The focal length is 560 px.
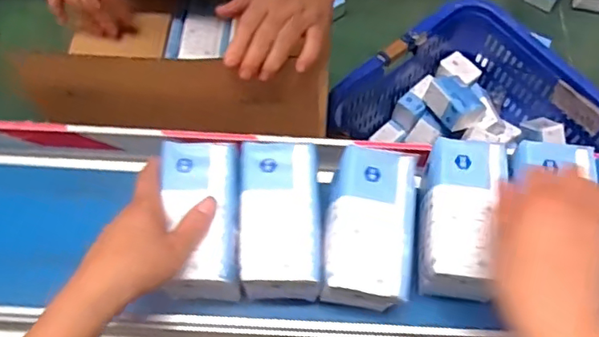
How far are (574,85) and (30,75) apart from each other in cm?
101.9

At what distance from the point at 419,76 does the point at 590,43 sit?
0.588 m

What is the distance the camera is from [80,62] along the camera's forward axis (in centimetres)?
55.1

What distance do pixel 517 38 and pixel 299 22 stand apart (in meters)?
0.793

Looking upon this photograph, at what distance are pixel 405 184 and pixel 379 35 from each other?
3.815 ft

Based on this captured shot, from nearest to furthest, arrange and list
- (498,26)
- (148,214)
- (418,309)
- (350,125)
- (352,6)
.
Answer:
(148,214) → (418,309) → (498,26) → (350,125) → (352,6)

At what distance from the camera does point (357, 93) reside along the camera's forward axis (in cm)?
120.1

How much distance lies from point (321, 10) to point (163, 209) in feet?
0.829

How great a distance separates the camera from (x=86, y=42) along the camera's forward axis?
27.55 inches

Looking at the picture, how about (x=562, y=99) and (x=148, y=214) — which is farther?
(x=562, y=99)

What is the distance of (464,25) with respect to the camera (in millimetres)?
1233

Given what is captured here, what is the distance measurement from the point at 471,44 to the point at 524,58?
0.424 ft

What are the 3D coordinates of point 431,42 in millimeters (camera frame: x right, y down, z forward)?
(298, -283, 1251)

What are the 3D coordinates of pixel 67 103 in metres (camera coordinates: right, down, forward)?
(-0.257, -0.072, 0.614)

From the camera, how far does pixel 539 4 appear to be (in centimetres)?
157.8

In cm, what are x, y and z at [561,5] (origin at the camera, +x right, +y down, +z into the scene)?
(74.5, -46.4, 157.7)

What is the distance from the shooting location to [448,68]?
1329mm

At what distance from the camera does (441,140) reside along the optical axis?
0.474 meters

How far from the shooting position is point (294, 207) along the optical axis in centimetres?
45.1

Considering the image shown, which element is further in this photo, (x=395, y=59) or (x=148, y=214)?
(x=395, y=59)

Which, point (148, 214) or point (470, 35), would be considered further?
point (470, 35)

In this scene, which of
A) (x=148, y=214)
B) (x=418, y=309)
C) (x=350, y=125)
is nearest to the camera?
(x=148, y=214)

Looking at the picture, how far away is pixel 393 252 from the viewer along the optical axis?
43.9 centimetres
